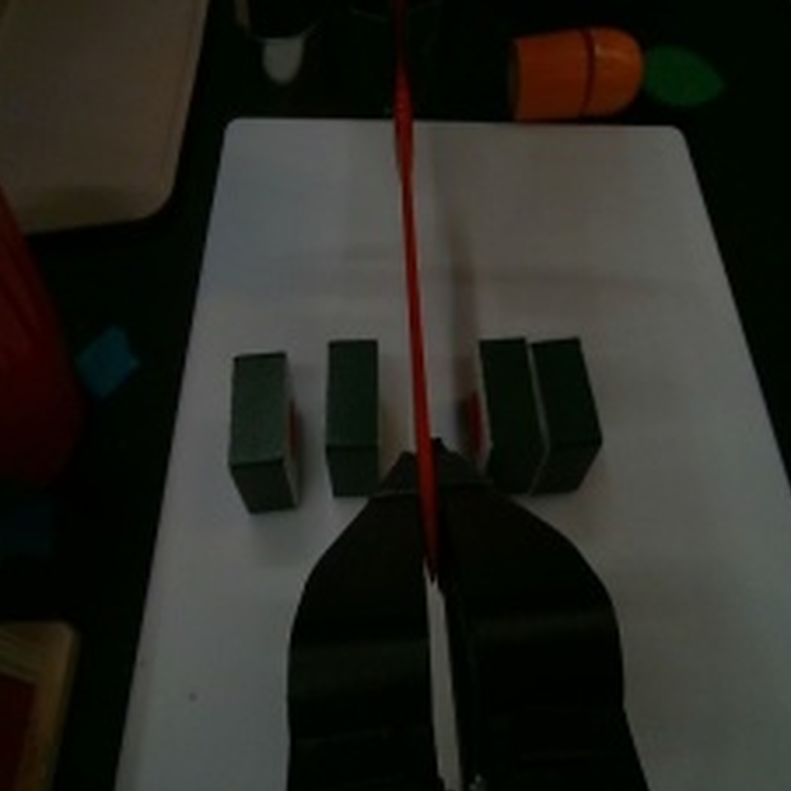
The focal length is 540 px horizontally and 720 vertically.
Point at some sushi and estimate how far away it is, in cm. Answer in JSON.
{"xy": [355, 418], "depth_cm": 20.1}
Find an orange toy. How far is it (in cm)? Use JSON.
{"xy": [575, 68], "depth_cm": 30.8}
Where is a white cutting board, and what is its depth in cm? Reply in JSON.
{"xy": [449, 267], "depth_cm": 28.0}
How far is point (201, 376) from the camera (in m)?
0.251
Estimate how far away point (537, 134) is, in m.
0.319
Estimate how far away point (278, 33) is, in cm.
31.4
